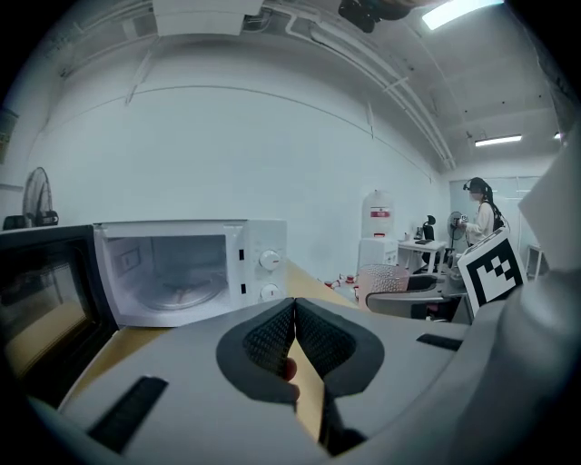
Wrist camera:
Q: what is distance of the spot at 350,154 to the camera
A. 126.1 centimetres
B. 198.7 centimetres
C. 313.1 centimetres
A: A. 126.1 centimetres
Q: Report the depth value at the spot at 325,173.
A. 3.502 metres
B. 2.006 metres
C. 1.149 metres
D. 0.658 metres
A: C. 1.149 metres
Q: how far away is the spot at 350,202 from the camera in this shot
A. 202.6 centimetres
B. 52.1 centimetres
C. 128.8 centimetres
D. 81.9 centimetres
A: C. 128.8 centimetres
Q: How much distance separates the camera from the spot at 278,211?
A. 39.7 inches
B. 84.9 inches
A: A. 39.7 inches
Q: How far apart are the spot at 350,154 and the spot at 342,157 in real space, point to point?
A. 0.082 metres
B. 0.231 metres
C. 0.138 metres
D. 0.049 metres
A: C. 0.138 metres
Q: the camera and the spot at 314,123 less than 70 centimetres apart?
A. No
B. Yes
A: A. No
